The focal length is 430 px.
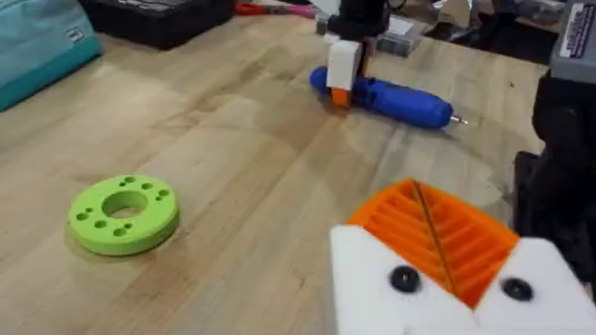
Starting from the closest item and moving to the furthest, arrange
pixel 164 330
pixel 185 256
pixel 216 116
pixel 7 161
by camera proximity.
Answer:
1. pixel 164 330
2. pixel 185 256
3. pixel 7 161
4. pixel 216 116

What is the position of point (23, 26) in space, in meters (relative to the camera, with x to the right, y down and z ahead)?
(-0.337, -0.173, 0.539)

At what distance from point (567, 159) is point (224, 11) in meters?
0.652

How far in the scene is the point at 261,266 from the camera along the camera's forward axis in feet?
1.182

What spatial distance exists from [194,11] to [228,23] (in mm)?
104

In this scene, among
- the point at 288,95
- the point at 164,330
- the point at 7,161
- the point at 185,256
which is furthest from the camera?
the point at 288,95

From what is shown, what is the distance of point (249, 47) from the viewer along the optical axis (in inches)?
29.50

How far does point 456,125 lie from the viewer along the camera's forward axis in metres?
0.598

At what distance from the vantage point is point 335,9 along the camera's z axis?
0.588 meters

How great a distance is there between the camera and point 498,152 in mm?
550

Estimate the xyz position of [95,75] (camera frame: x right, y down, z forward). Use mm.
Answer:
(-283, -129, 607)

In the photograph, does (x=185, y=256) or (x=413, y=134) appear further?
(x=413, y=134)

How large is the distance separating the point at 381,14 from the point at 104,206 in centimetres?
39.0

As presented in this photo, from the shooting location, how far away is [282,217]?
41.1cm

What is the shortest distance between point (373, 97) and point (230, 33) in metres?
0.346

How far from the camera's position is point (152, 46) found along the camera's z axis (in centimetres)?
69.8

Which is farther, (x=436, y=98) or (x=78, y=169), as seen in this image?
(x=436, y=98)

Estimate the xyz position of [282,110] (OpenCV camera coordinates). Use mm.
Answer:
(-21, -78, 581)

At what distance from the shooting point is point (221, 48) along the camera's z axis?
2.399 ft

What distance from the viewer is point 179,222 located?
394 mm

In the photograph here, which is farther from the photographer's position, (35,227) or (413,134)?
(413,134)

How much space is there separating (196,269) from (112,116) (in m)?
0.269

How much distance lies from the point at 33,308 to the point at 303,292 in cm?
19.8
